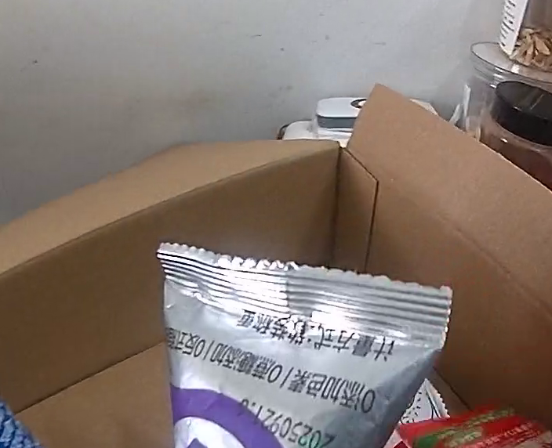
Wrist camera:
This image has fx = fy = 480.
- Which is nearer to the camera, would you say: the spot at pixel <223, 291> or the spot at pixel <383, 152>?
A: the spot at pixel <223, 291> B: the spot at pixel <383, 152>
- A
- Next: the spot at pixel <422, 80> or the spot at pixel <544, 52>, which is closer to the camera?
A: the spot at pixel <422, 80> B: the spot at pixel <544, 52>
- B
- need distance the spot at pixel <339, 242> to the spot at pixel <223, 291>
A: 31.7 cm B: 18.7 cm
- B
- Would you say the spot at pixel <263, 441> lies more than 10 cm from where the camera is?
A: No B: Yes
- A
